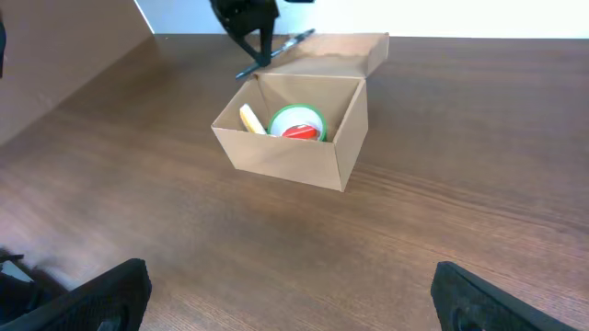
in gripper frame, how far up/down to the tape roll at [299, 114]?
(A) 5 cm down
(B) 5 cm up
A
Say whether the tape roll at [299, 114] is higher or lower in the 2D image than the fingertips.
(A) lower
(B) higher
B
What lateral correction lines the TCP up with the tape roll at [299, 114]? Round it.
1 cm to the right
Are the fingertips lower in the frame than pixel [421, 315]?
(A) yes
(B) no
B
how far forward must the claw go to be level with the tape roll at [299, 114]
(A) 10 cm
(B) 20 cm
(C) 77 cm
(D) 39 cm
D
